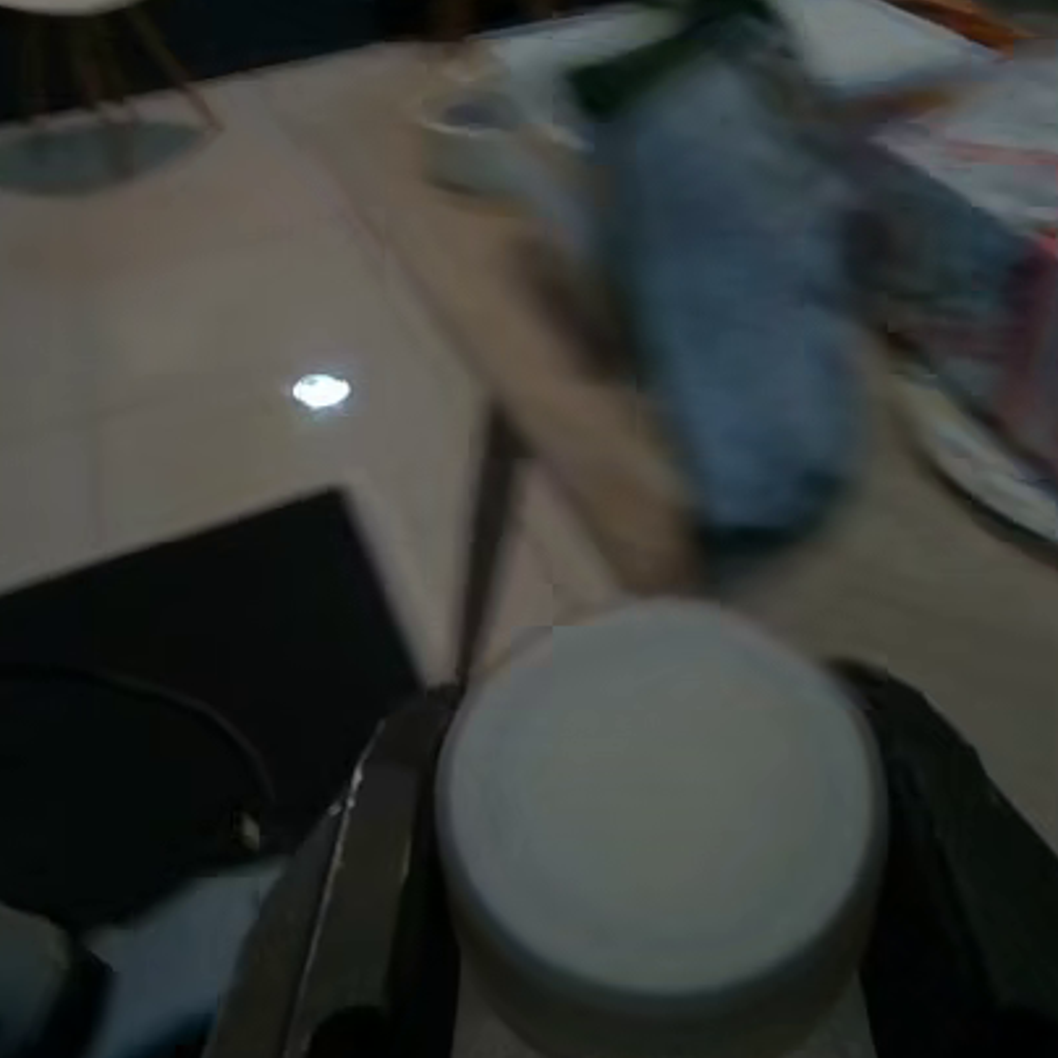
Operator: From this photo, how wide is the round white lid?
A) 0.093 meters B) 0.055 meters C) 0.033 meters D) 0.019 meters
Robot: C
